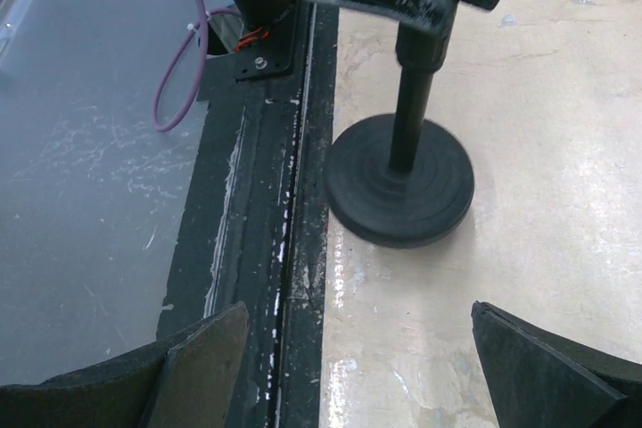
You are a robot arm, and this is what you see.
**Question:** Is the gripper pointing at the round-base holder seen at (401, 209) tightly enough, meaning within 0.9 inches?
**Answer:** No

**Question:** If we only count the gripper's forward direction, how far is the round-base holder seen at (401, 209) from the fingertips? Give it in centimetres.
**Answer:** The round-base holder seen at (401, 209): 11.0 centimetres.

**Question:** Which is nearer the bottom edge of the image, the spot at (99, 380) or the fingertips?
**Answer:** The spot at (99, 380) is closer to the bottom edge than the fingertips.

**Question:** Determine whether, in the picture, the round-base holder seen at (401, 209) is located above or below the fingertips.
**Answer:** In the picture, the round-base holder seen at (401, 209) is above the fingertips.

